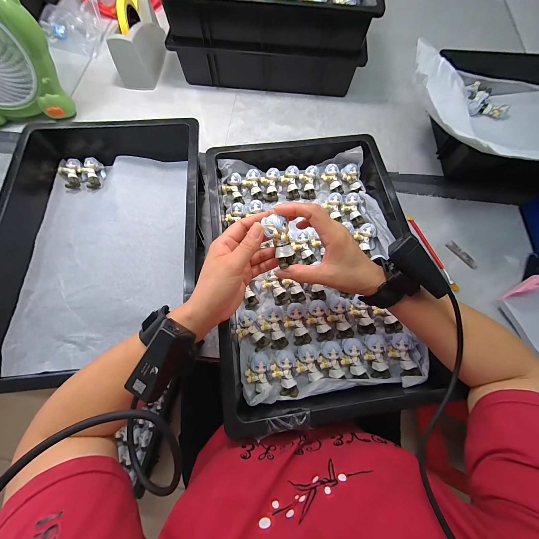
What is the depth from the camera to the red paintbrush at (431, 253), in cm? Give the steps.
Edges: (408, 217), (457, 291)
True size across the line of sight ≈ 17.6 cm
Size in the image = √((457 - 408)² + (291 - 217)²) = 89 px
Focal length ≈ 240 px
Distance = focal length · true size / size in the image = 240 · 17.6 / 89 = 47.5 cm
